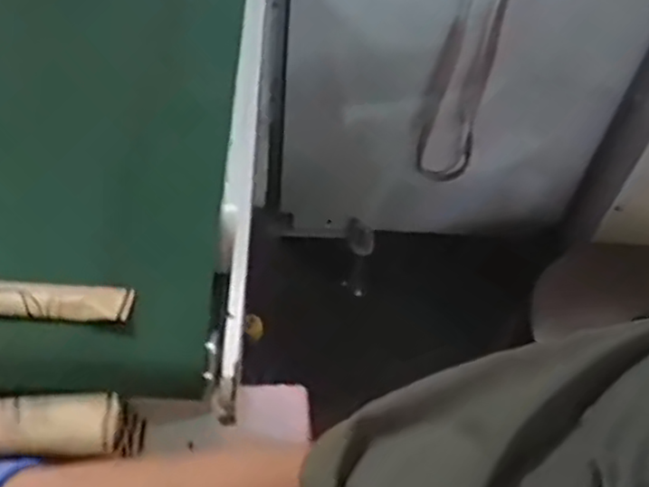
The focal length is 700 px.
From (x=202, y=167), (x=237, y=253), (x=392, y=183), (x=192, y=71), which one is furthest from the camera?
(x=392, y=183)

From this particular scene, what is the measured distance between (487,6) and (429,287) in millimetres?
496

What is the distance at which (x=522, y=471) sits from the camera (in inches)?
10.75

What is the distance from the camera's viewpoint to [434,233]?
1.150 meters

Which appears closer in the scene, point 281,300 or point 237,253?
point 237,253

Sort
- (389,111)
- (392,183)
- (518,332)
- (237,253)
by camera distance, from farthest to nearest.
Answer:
(518,332), (392,183), (389,111), (237,253)

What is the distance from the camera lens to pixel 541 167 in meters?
1.076

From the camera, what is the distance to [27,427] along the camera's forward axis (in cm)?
43.8

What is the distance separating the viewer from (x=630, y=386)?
0.247 m

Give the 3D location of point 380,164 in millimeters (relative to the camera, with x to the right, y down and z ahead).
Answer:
(85, -122, 1067)

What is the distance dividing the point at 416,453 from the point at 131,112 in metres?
0.488

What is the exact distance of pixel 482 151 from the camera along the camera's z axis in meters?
1.047

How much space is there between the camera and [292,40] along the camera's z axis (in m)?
0.908

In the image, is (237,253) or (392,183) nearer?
(237,253)

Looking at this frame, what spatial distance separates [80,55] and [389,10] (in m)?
0.394

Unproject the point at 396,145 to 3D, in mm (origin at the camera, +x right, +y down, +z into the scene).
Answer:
(106, -147, 1038)

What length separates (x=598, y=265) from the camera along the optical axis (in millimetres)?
1096

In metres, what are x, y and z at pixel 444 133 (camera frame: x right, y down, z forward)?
(0.175, -0.161, 1.021)

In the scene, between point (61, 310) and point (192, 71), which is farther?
point (192, 71)

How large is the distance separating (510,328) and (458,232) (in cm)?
19.8

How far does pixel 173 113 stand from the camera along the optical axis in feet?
2.208

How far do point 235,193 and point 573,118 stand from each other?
665mm

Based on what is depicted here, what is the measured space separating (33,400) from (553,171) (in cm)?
86.5
